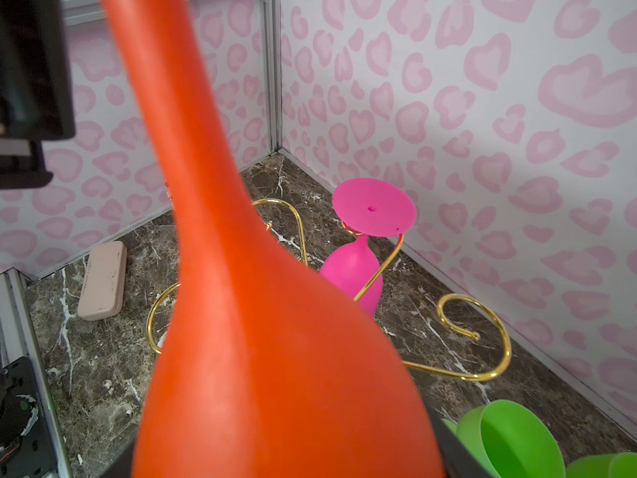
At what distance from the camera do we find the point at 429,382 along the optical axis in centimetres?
49.7

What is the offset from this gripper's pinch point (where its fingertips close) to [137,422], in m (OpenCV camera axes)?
(-0.287, 0.230, 0.314)

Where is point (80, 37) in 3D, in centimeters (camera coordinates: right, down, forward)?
(-40.9, -32.4, 42.1)

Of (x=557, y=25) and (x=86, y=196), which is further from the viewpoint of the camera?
(x=86, y=196)

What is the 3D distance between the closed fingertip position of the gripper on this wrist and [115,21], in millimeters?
101

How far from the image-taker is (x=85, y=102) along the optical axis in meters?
0.474

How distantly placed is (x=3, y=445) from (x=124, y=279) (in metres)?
0.281

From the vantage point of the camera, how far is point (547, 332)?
1.793 ft

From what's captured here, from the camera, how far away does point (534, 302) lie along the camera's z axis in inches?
21.03

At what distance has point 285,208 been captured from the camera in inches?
27.57

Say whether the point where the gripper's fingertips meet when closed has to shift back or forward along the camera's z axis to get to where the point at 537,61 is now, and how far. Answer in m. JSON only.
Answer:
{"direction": "forward", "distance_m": 0.285}

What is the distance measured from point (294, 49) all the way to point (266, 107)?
0.583ft

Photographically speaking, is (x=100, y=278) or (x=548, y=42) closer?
(x=548, y=42)

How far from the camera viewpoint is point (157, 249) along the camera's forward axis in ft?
1.947

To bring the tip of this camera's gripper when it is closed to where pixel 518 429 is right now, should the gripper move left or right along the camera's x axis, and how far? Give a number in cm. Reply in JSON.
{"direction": "right", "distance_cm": 24.8}

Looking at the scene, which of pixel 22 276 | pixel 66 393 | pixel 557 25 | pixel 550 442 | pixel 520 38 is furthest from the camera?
pixel 22 276

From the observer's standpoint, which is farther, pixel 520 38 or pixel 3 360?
pixel 3 360

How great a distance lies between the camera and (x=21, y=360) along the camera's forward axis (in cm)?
42.7

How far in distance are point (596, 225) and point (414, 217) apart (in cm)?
35.1

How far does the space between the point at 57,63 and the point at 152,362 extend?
533 mm

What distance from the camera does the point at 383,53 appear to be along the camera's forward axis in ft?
1.662

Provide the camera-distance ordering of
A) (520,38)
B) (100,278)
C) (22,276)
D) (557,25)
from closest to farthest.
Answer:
(557,25) → (520,38) → (100,278) → (22,276)

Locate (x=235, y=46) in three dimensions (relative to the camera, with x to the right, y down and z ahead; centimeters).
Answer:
(-19.9, -42.7, 62.0)

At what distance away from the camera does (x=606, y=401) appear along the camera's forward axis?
0.528 m

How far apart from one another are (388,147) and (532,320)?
1.379 ft

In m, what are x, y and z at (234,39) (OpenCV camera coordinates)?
(-0.198, -0.434, 0.607)

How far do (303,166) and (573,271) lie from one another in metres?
0.619
